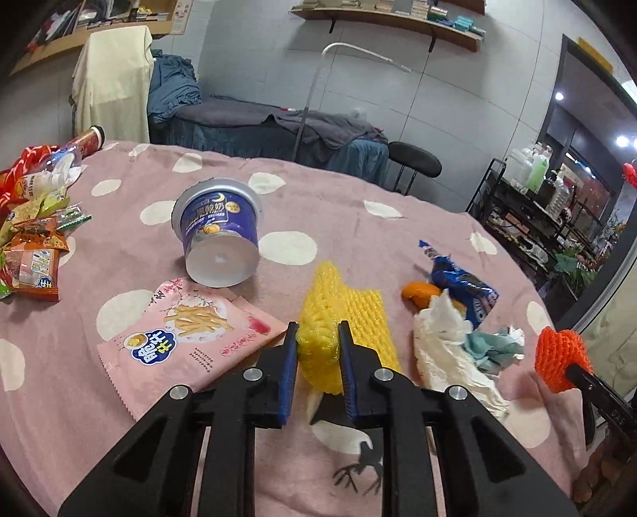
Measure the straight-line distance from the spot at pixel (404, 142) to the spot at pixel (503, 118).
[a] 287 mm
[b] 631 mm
[b] 631 mm
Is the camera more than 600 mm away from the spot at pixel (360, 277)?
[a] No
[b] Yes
[a] No
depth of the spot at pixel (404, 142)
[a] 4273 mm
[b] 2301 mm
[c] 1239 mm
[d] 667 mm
[c] 1239 mm
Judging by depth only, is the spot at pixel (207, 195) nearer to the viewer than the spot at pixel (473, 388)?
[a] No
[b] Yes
[a] No
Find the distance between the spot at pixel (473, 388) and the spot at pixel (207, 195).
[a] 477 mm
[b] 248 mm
[b] 248 mm
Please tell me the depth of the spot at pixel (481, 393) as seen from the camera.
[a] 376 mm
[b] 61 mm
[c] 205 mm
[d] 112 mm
[d] 112 mm
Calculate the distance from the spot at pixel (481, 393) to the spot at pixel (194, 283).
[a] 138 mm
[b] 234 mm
[b] 234 mm
